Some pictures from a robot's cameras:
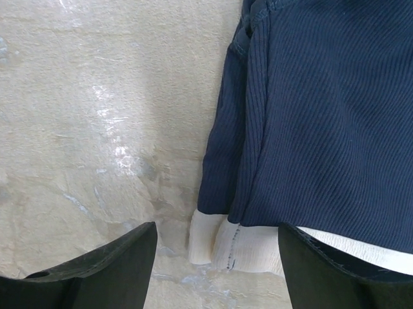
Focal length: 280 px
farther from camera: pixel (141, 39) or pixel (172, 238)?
pixel (172, 238)

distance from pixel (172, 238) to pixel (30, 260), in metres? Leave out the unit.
0.086

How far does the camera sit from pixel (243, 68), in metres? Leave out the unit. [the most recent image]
0.130

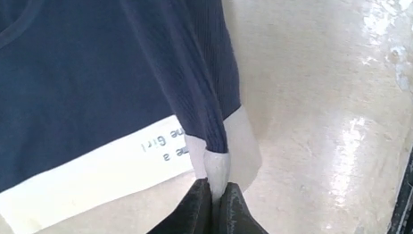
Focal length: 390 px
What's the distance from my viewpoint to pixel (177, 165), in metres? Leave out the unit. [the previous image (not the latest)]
0.155

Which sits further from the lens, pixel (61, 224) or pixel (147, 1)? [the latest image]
pixel (61, 224)

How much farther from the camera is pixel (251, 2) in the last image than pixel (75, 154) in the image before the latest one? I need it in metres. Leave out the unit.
0.076

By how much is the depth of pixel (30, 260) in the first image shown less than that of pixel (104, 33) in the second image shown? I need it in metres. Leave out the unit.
0.066

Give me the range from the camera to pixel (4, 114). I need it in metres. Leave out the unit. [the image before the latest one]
0.144

